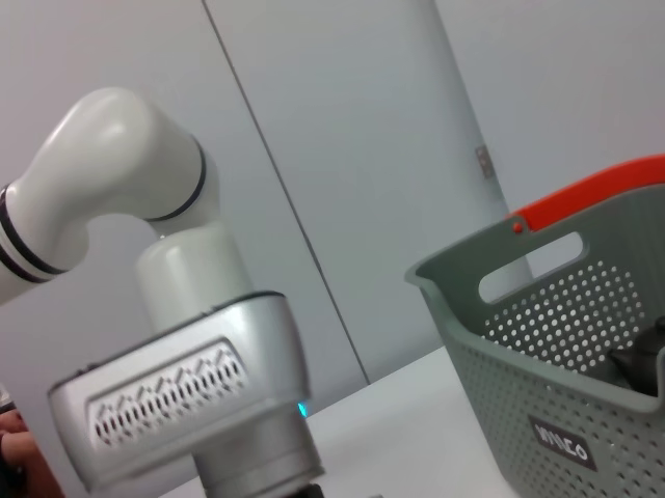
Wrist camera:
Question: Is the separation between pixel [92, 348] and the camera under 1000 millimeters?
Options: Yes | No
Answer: Yes

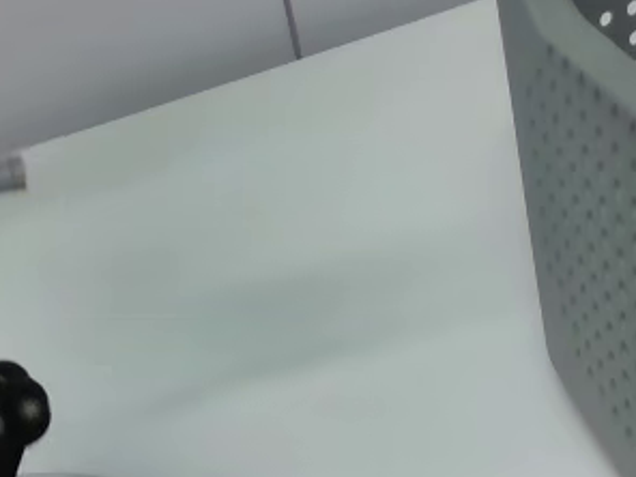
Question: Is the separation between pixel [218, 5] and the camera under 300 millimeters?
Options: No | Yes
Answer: No

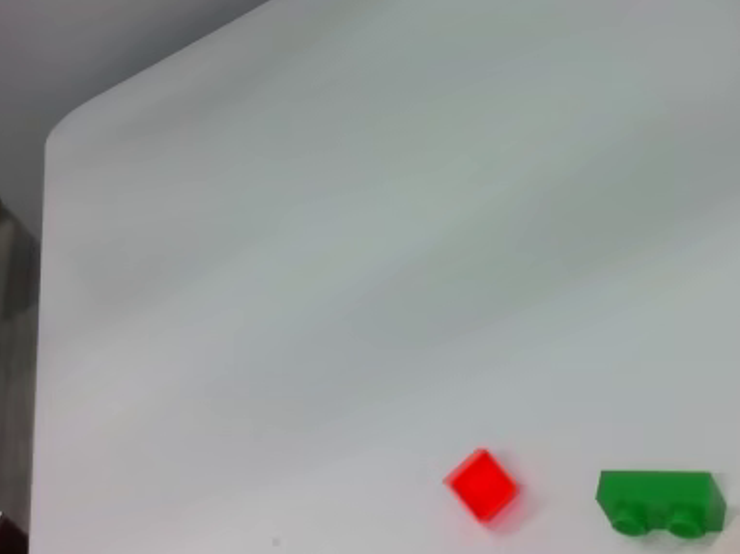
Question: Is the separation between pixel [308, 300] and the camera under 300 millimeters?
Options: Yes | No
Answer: No

